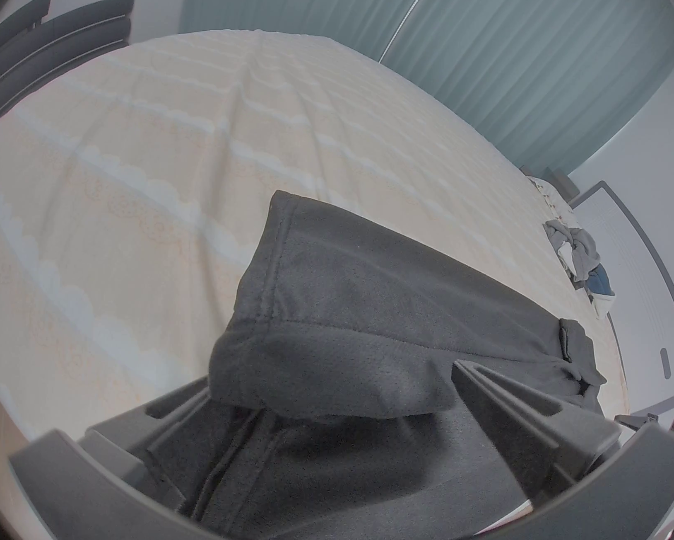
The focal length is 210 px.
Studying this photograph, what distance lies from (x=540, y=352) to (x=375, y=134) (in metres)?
0.323

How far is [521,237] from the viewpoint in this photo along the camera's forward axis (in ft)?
1.073

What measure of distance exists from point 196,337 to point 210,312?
0.042 feet

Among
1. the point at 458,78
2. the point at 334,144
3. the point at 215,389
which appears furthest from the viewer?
the point at 458,78

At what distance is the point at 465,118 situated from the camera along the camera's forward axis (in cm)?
110.3

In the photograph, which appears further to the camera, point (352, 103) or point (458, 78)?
point (458, 78)

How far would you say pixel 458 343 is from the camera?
0.405ft

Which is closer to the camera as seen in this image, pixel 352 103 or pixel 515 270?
pixel 515 270

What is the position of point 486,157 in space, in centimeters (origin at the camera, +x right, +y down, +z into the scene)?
(49.7, -37.6, 56.8)

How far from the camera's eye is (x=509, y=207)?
1.268 feet

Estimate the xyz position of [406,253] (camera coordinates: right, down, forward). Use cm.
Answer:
(5.1, -1.2, 15.4)

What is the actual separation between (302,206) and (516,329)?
0.213 meters

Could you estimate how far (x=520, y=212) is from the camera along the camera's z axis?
415 millimetres

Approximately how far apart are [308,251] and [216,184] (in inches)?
2.91

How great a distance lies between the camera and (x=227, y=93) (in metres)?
0.172

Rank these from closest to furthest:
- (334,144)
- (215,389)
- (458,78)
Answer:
(215,389) < (334,144) < (458,78)

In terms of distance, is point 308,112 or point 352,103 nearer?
point 308,112

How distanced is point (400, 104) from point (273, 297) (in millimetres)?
535

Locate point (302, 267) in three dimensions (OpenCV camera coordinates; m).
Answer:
(-0.018, -0.001, 0.110)

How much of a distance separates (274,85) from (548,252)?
26.45 inches

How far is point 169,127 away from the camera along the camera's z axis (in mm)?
124

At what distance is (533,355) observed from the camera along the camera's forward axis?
0.151 metres

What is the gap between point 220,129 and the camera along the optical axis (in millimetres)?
142
